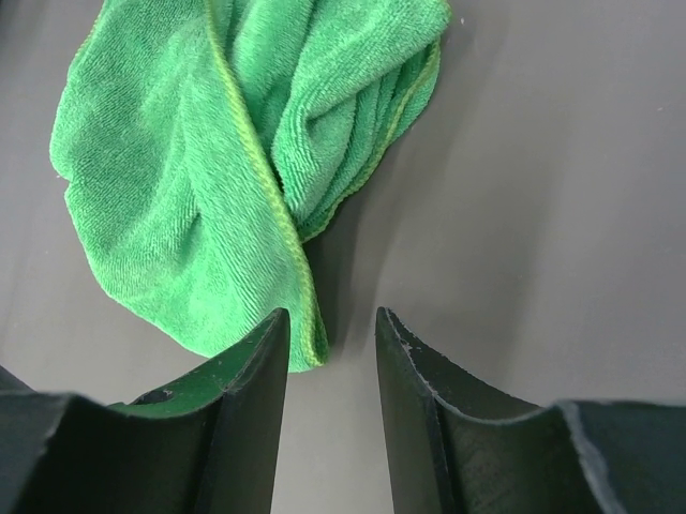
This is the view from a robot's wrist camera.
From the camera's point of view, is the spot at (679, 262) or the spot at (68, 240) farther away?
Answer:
The spot at (68, 240)
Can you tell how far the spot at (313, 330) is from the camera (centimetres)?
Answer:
Approximately 16.7 centimetres
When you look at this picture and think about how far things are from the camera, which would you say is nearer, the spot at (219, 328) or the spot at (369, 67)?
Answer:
The spot at (369, 67)
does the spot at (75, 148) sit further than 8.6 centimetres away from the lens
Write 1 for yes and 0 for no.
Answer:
1
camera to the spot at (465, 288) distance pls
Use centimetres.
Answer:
Approximately 16.0 centimetres
